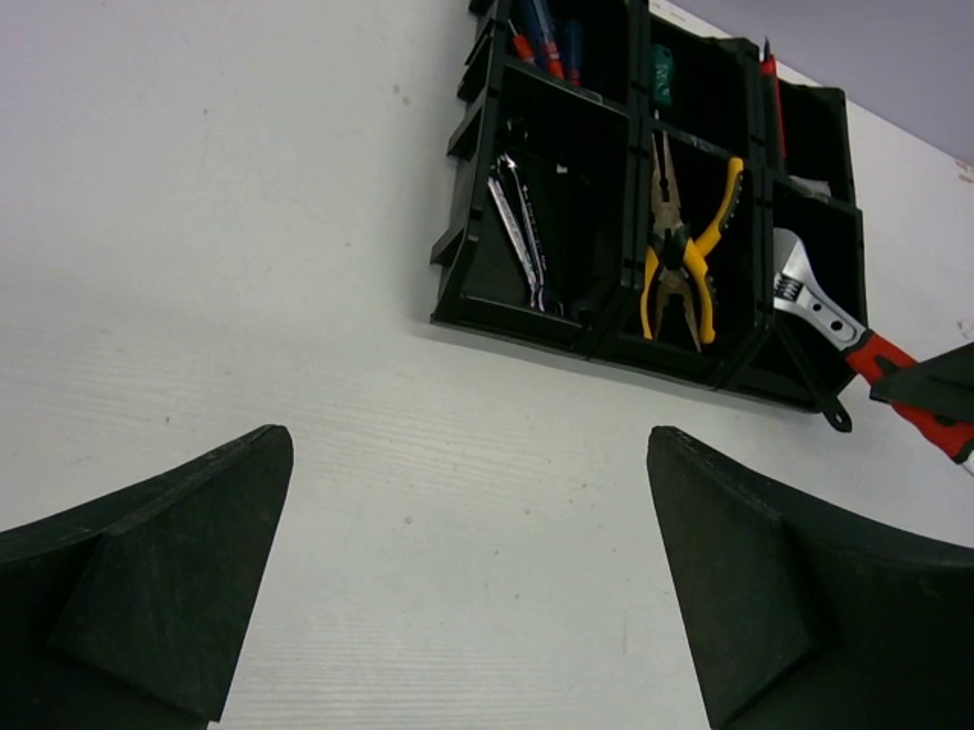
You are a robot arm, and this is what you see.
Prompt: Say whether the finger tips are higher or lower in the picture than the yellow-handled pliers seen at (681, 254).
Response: lower

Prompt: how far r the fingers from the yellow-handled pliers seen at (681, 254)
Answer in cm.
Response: 35.3

